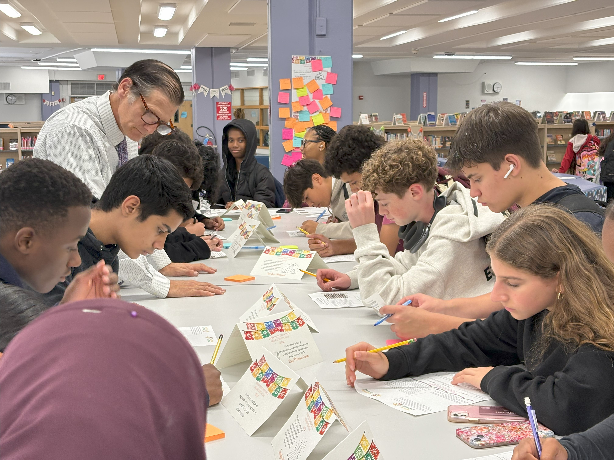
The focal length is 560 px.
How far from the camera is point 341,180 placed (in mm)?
3426

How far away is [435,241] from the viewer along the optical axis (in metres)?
1.93

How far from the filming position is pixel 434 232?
76.2 inches

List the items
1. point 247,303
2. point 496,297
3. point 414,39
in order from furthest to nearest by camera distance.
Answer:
point 414,39
point 247,303
point 496,297

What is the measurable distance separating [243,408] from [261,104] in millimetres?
17048

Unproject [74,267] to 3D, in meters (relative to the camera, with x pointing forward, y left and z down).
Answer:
(1.05, 0.43, 0.07)

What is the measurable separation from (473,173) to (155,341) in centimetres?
161

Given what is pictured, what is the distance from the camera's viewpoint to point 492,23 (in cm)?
950

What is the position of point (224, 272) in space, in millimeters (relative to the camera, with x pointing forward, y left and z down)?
(2723, 396, 206)

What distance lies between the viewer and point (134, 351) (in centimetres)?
37

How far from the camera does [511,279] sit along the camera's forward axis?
4.13 ft

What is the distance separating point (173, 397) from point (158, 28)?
404 inches

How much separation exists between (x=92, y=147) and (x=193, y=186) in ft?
2.91

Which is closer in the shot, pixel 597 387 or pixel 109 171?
pixel 597 387

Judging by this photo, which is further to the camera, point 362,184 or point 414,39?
point 414,39

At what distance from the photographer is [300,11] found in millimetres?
5043

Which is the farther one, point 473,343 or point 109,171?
point 109,171

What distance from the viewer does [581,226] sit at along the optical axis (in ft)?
4.15

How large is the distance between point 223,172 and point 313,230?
1.99 m

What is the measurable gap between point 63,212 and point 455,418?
0.89 metres

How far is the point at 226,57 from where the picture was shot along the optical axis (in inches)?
468

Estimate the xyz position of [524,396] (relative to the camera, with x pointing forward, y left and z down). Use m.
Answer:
(1.19, -0.46, 0.35)

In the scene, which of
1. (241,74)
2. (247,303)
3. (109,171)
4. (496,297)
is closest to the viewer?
(496,297)
